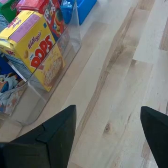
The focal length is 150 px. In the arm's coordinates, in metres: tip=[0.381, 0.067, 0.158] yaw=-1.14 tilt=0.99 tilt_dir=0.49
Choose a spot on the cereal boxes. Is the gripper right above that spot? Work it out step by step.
Cereal boxes: at (33, 48)
Where the gripper would land: (111, 155)
Gap right in the image ≈ -0.108 m
Gap up in the image ≈ 0.129 m
Image right, in the arm's axes = (cos(yaw), sin(yaw)) = (cos(-1.14), sin(-1.14)) = (0.418, -0.909)
Image up, in the arm's axes = (-sin(yaw), cos(yaw)) = (0.909, 0.418)
Move = gap right × image right + gap up × image up = -0.108 × (0.418, -0.909) + 0.129 × (0.909, 0.418) = (0.072, 0.152) m
Target = tip + move = (0.381, 0.067) + (0.072, 0.152) = (0.453, 0.219) m
Length of the move = √(0.072² + 0.152²) = 0.168 m
Lined up (within 0.02 m)? 0.168 ≥ 0.02, so no
